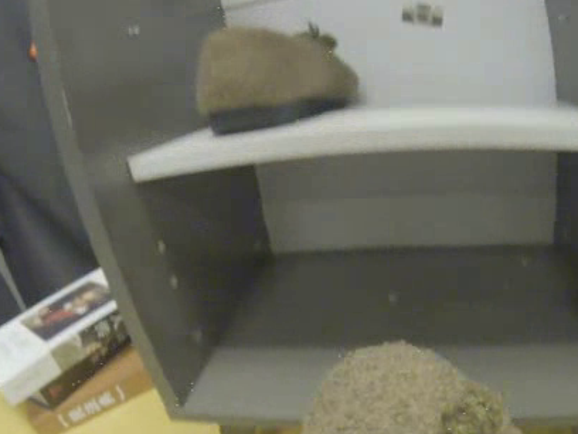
(1) So how far away from us is the spot at (x=339, y=21) in this picture? Answer in cm.
Solution: The spot at (x=339, y=21) is at a depth of 44.8 cm.
(2) Say the depth of the open grey cabinet at (x=384, y=309). Answer in cm.
Solution: The camera sees the open grey cabinet at (x=384, y=309) at a depth of 41.8 cm.
(3) Estimate the real-world distance between the spot at (x=520, y=70) and the open grey cabinet at (x=384, y=309). Answer in cm.
Solution: Between the spot at (x=520, y=70) and the open grey cabinet at (x=384, y=309), the distance is 32.8 cm.
(4) Distance of the spot at (x=172, y=6) relative to the spot at (x=339, y=21)? Answer in cm.
Solution: The segment joining the spot at (x=339, y=21) and the spot at (x=172, y=6) has a length of 17.5 cm.
(5) what is distance of the spot at (x=126, y=195) to the camera
Answer in cm.
Solution: In camera coordinates, the spot at (x=126, y=195) has a depth of 29.5 cm.
(6) How much distance separates the camera from the spot at (x=172, y=6)? Answer in cm.
Solution: The spot at (x=172, y=6) lies at roughly 36.9 cm from the camera.
(7) From where this photo was taken, how far away is the spot at (x=568, y=343)? Answer in cm.
Solution: Seen from the camera, the spot at (x=568, y=343) lies at a depth of 31.2 cm.
